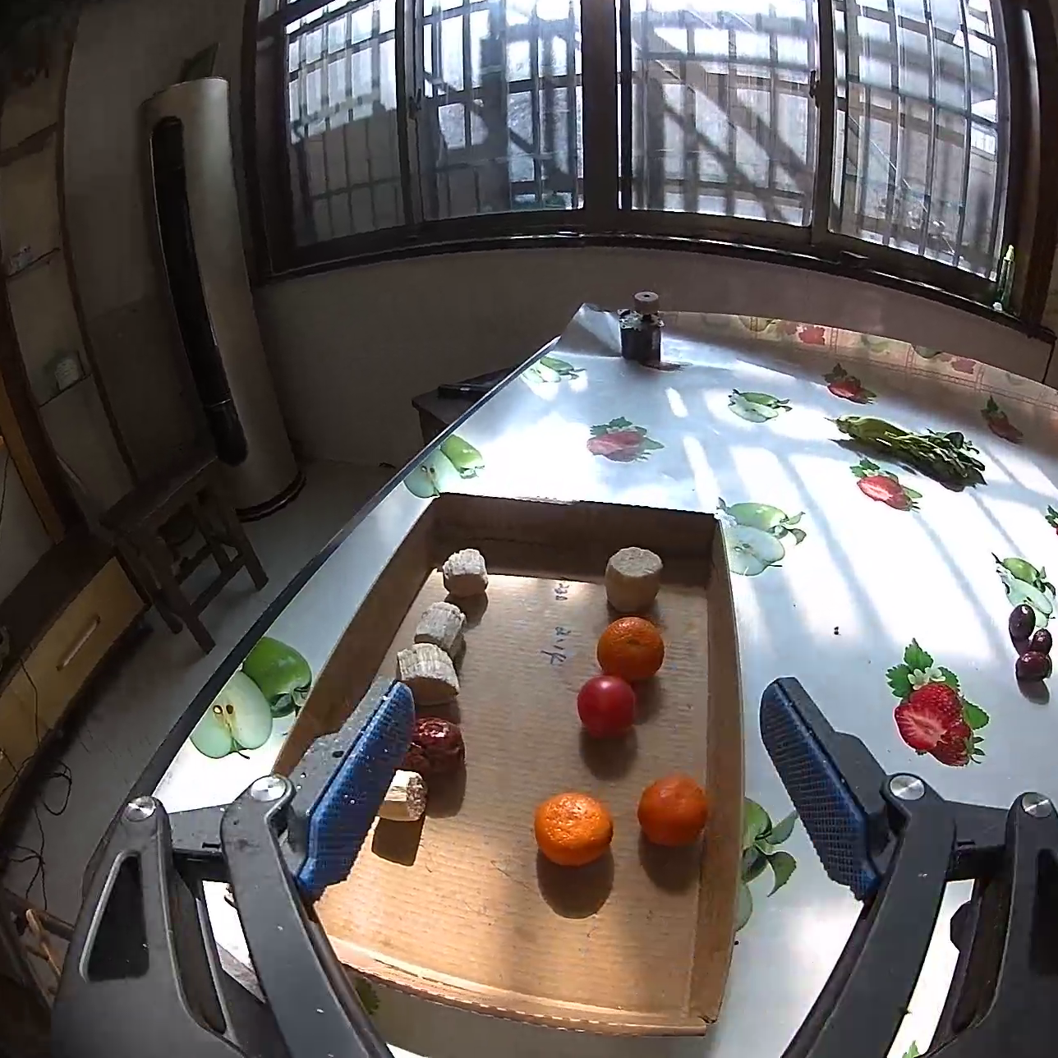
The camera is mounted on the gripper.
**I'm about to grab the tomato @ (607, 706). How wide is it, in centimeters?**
Approximately 2.9 cm.

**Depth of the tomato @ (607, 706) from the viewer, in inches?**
That's 9.2 in.

